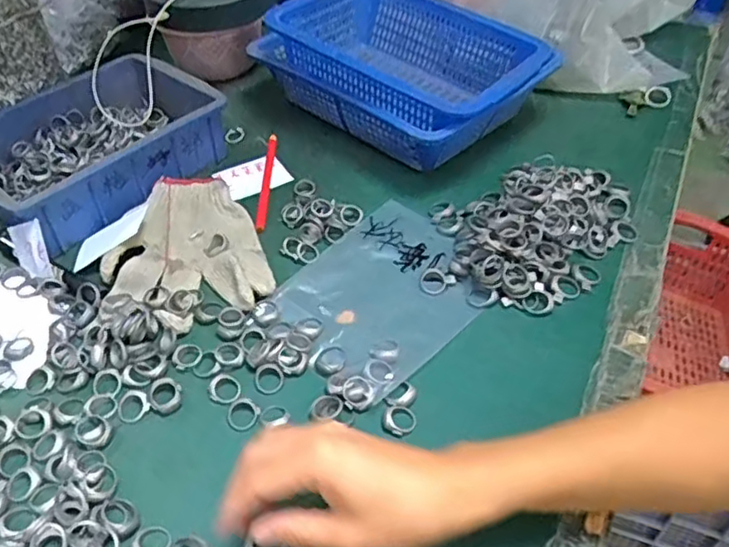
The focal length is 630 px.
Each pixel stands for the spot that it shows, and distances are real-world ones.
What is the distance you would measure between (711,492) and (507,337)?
169 mm

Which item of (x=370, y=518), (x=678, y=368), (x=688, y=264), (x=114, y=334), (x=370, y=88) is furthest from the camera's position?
(x=688, y=264)

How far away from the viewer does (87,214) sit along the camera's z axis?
59.1cm

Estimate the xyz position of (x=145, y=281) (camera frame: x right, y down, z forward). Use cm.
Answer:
(-19.0, 0.7, 54.0)

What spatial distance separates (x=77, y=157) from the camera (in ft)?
2.143

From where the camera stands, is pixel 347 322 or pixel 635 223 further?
pixel 635 223

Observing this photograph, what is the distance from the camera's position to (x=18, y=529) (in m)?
0.397

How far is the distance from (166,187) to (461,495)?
0.446 meters

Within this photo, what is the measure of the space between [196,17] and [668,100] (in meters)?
0.572

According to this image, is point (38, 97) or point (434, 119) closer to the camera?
point (434, 119)

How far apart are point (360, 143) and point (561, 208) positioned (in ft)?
0.792

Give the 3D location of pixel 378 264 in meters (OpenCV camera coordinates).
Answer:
(0.012, -0.008, 0.565)

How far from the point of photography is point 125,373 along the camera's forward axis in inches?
18.82

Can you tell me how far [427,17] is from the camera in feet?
2.449

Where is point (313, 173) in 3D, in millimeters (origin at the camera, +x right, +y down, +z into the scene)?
(-55, -106, 668)

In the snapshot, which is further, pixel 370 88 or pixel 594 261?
pixel 370 88

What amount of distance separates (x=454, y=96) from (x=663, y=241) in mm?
296

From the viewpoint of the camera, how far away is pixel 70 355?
0.485 m

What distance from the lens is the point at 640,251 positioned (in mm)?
574

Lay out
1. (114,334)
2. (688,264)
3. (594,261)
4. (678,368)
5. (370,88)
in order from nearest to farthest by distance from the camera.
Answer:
(114,334)
(594,261)
(370,88)
(678,368)
(688,264)

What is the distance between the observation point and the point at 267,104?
2.526 ft

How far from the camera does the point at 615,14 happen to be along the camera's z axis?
30.12 inches

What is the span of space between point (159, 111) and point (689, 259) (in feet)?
3.276
